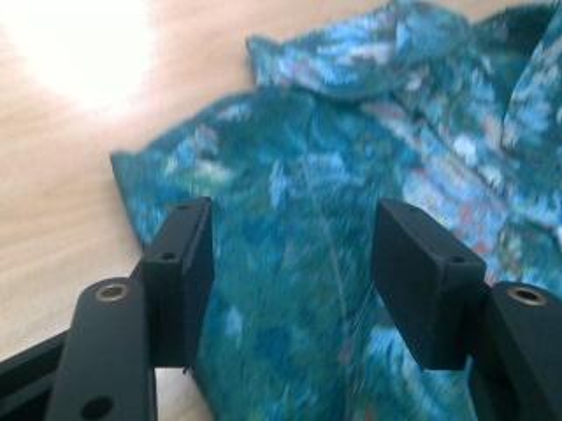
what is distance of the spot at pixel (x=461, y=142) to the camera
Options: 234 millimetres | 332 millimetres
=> 234 millimetres
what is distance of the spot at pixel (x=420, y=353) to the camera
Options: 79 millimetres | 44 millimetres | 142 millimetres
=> 79 millimetres
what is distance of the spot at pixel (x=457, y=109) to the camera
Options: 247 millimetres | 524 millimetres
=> 247 millimetres
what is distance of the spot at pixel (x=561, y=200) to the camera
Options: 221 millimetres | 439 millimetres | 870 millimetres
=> 221 millimetres
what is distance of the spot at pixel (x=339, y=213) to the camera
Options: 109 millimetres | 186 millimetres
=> 186 millimetres
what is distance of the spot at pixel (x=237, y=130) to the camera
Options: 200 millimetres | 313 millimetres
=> 200 millimetres
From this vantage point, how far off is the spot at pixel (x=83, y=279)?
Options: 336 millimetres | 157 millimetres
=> 157 millimetres
